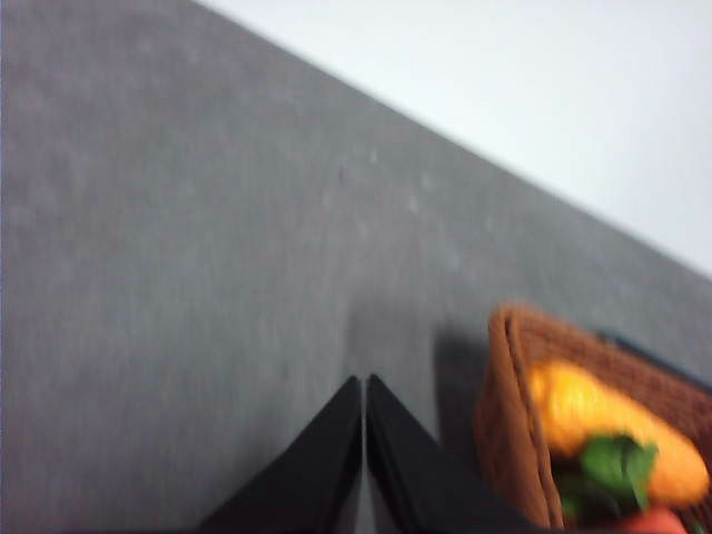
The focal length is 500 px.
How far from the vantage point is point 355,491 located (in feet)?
0.346

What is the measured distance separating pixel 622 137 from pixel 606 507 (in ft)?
2.053

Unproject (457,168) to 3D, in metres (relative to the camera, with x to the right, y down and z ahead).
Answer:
(0.112, -0.125, 0.646)

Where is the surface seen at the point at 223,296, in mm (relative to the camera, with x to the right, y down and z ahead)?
(-83, 17, 284)

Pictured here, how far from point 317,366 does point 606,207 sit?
0.681 metres

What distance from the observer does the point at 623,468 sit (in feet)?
0.847

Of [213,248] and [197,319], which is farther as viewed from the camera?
[213,248]

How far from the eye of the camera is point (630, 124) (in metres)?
0.728

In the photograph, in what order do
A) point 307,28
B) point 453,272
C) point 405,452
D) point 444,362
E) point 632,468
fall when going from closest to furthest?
1. point 405,452
2. point 632,468
3. point 444,362
4. point 453,272
5. point 307,28

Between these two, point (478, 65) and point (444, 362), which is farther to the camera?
point (478, 65)

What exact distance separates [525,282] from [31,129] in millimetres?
412

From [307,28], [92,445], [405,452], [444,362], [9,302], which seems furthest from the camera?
[307,28]

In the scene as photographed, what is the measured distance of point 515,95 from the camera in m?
0.711

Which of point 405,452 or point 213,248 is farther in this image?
point 213,248

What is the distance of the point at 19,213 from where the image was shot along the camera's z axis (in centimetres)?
25.7

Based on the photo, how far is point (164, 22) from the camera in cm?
52.8

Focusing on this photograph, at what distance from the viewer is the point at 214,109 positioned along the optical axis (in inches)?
17.23

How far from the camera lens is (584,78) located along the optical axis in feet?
2.282

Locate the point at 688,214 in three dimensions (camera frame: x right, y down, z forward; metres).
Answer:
(0.504, -0.083, 0.806)

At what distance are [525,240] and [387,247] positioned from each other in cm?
22.6

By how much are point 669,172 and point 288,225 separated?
2.164ft

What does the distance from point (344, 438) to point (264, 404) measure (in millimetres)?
162

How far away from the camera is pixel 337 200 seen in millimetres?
427
